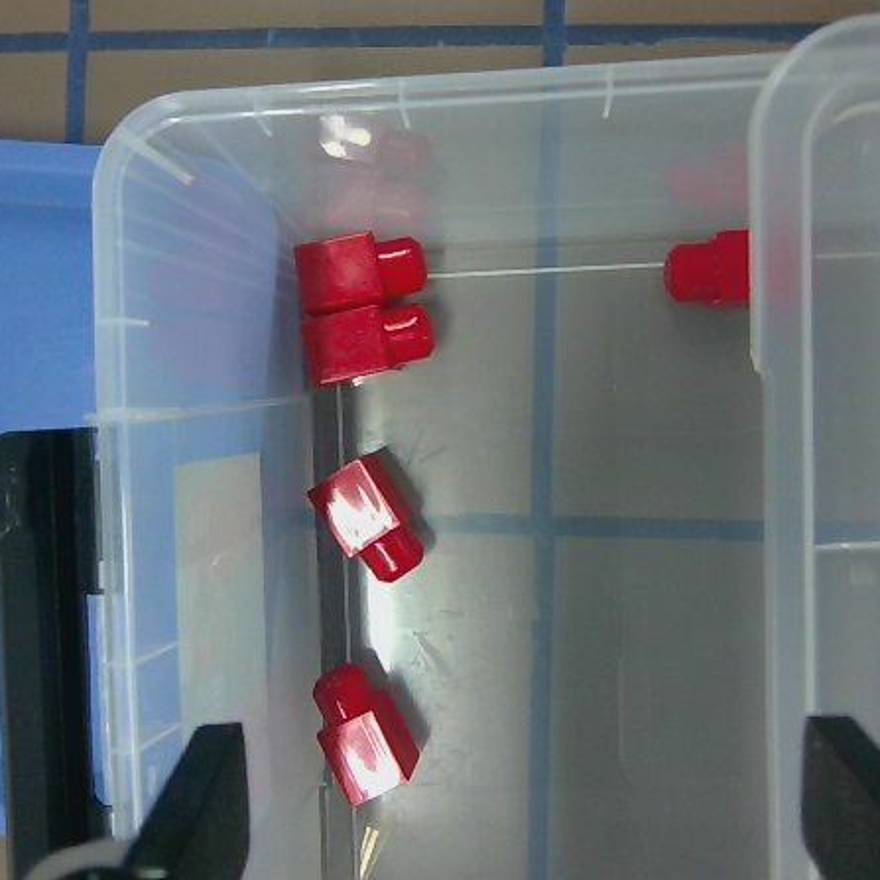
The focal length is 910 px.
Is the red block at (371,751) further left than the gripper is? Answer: yes
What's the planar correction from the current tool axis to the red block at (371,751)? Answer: left by 4.9 centimetres / down by 12.5 centimetres
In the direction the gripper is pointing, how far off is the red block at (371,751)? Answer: 24.0 centimetres
